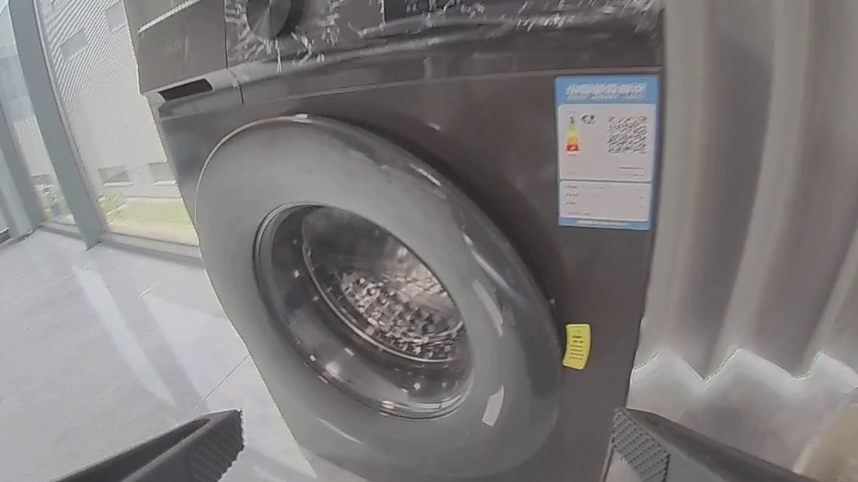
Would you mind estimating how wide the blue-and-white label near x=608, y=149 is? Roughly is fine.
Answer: 7 centimeters
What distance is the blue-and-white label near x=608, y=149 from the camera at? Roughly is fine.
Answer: 26 centimeters
